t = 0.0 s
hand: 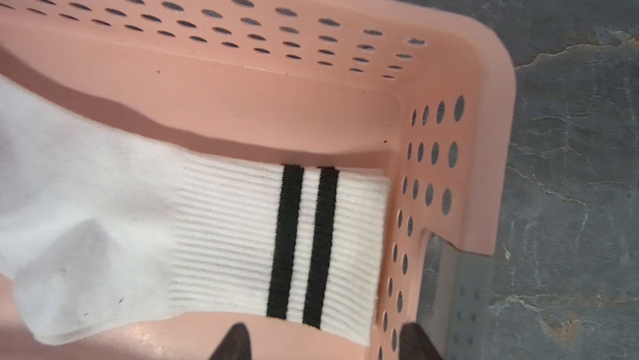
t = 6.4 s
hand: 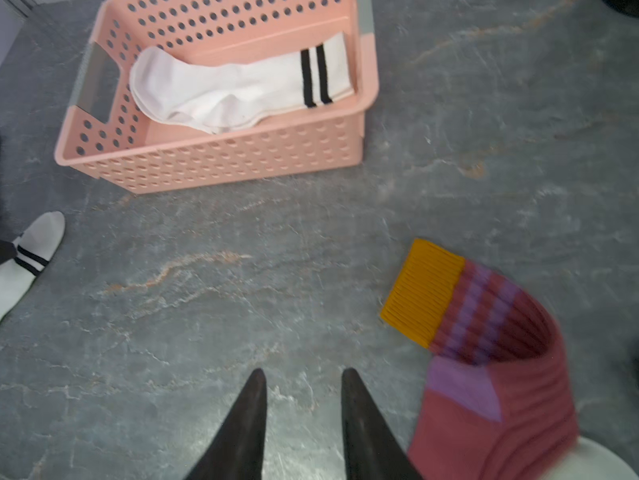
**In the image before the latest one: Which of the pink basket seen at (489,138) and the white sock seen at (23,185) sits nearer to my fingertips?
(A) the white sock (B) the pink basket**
B

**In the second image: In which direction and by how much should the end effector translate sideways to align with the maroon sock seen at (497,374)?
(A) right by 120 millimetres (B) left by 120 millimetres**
A

